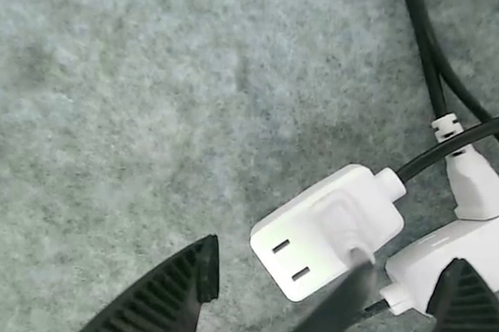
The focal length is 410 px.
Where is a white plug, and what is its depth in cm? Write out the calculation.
Position in the image: (330, 229)
Edges: (266, 269), (404, 186)
Span in the image = √((404 − 266)² + (269 − 186)²) = 161 px
Real span ≈ 5.8 cm
Depth = focal length × real span ÷ span in the image = 410 × 5.8 ÷ 161 = 14.8 cm
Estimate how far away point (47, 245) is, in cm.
16.5
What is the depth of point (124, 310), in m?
0.09
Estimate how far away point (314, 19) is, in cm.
15.5
